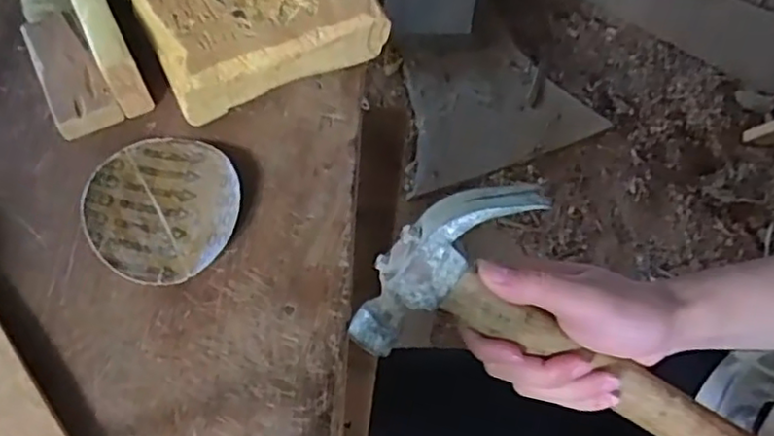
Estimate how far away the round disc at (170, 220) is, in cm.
38.0
